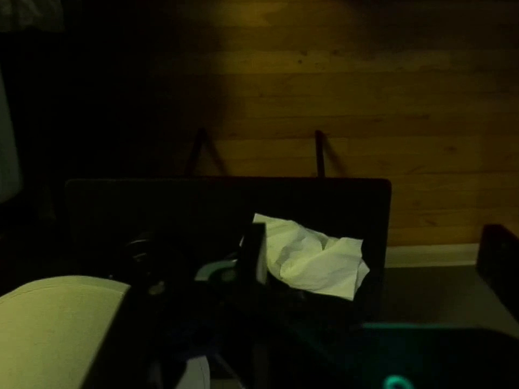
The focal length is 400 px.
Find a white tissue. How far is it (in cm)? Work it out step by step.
Pixel: (315, 262)
Opposite edges: (299, 288), (315, 231)
Size in the image = √((315 − 299)² + (288 − 231)²) = 59 px
Real size ≈ 9.5 cm
Distance from the camera = focal length × real size ÷ size in the image = 400 × 9.5 ÷ 59 = 64.4 cm
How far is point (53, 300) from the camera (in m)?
0.34
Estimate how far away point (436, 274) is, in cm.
143.2
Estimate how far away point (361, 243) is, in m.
0.62
